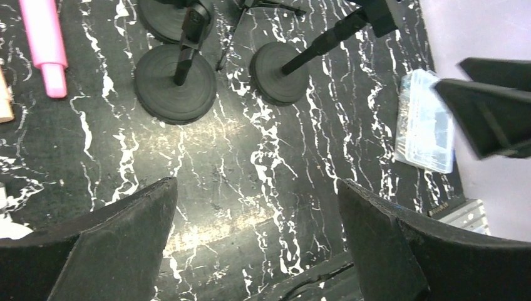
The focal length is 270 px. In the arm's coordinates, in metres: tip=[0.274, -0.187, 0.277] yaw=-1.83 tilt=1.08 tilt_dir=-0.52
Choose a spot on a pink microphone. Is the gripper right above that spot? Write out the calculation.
Pink microphone: pixel (44, 44)
Going straight down, the gripper lands at: (178, 188)
Offset right in the picture ≈ -0.163 m
Offset up in the picture ≈ 0.162 m
Picture right, in the arm's axes = (cos(yaw), sin(yaw)) = (cos(-1.83), sin(-1.83)) = (-0.256, -0.967)
Picture up, in the arm's axes = (-sin(yaw), cos(yaw)) = (0.967, -0.256)
Move = offset right · picture right + offset up · picture up = -0.163 · (-0.256, -0.967) + 0.162 · (0.967, -0.256) = (0.198, 0.116) m
New position = tip + move = (0.274, -0.187) + (0.198, 0.116) = (0.472, -0.071) m
Distance to move = √(0.198² + 0.116²) = 0.229 m
Lined up (within 0.02 m)? 0.229 ≥ 0.02, so no
